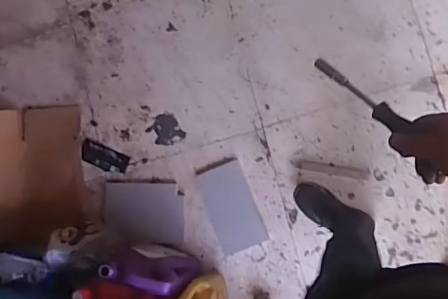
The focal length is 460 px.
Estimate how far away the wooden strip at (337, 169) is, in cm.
149.5
